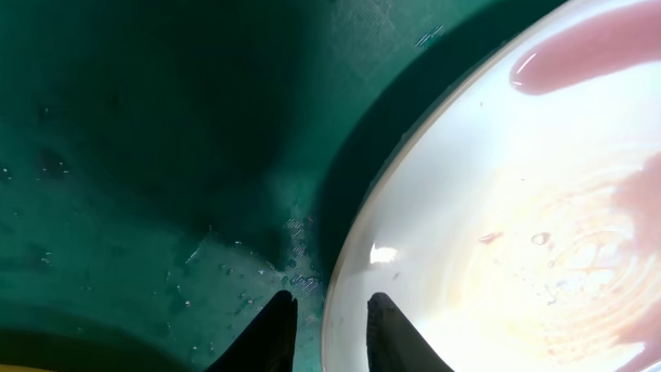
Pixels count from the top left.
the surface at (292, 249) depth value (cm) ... 10.4
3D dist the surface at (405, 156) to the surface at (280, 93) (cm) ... 3.6
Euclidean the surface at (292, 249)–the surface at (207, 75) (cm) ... 5.3
